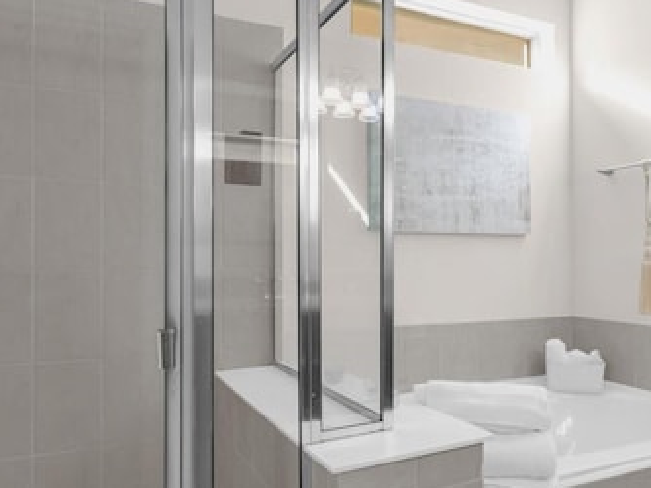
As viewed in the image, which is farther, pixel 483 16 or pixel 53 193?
pixel 483 16

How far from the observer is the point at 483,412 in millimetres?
1833

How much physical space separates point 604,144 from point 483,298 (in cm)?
96

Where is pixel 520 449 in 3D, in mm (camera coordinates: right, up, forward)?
(530, -557, 1630)

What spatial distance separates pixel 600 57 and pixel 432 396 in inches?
77.0

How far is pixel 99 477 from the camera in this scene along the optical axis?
1421 mm

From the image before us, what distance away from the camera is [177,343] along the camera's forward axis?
1408mm

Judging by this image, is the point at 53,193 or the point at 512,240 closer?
the point at 53,193

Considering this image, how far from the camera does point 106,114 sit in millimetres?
1406

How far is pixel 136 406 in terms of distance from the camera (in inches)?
56.1

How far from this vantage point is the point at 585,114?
120 inches

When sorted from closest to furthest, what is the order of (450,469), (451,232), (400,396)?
1. (450,469)
2. (400,396)
3. (451,232)

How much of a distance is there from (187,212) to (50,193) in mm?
282

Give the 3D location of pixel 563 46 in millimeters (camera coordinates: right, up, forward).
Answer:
(1229, 1015, 3131)

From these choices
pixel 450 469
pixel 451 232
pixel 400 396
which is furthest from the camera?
pixel 451 232

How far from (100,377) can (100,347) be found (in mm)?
66

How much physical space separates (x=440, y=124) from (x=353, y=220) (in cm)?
144

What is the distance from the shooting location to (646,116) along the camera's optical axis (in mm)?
2712

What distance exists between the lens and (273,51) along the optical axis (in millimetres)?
1454

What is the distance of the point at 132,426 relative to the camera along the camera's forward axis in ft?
4.67

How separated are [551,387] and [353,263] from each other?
1.70m

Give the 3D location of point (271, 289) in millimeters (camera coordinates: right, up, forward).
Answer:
(-122, -107, 1468)
